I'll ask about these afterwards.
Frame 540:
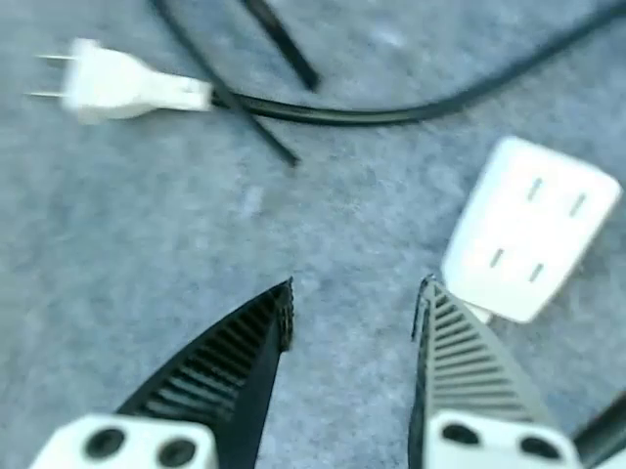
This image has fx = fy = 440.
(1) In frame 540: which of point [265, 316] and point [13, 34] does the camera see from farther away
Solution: Point [13, 34].
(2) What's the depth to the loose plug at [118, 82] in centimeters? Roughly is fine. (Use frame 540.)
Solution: 13 cm.
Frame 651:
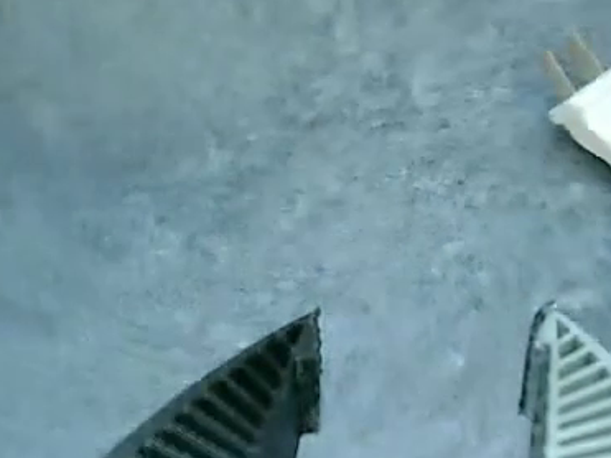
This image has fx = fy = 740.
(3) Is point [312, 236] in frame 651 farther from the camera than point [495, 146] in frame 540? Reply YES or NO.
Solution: YES.
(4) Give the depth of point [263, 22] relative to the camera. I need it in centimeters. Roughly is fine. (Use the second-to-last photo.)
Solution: 13 cm.
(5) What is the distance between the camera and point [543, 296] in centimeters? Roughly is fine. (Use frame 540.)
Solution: 13 cm.
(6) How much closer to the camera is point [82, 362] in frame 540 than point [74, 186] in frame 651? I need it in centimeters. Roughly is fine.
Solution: 5 cm.
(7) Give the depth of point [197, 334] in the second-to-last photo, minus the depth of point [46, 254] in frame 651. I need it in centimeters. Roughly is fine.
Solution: -7 cm.
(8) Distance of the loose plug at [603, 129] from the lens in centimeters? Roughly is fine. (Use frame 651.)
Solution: 19 cm.
